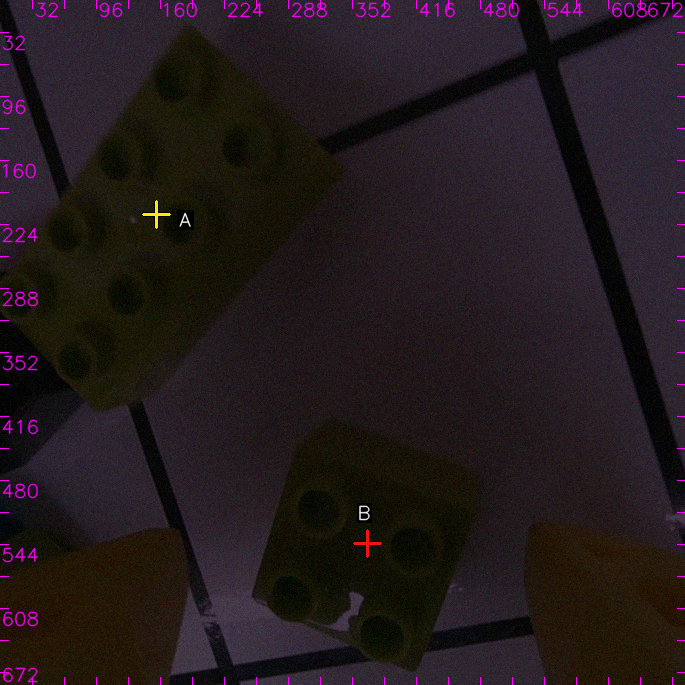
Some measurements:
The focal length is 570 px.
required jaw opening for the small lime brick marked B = 0.031 meters
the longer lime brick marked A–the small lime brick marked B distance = 0.066 meters
